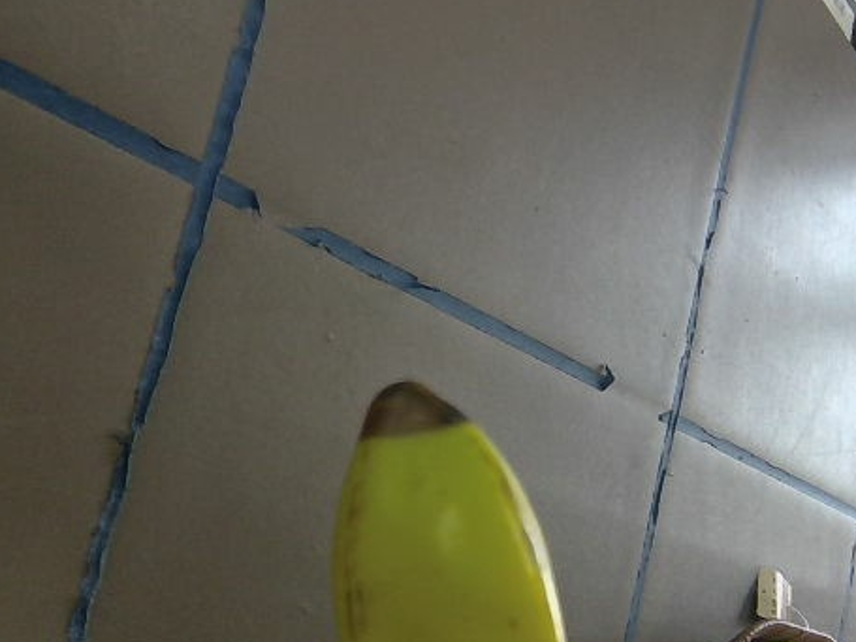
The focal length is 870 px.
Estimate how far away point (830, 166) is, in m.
0.78
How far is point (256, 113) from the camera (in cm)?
36.9
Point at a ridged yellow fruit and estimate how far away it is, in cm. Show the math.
Pixel: (446, 599)
Edges: (339, 629), (555, 598)
Apparent span = sqrt((555 - 339)^2 + (629 - 598)^2) = 218 px
Real span ≈ 3.6 cm
Distance = focal length * real span / apparent span = 870 * 3.6 / 218 = 14.4 cm
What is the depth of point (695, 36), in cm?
60.7
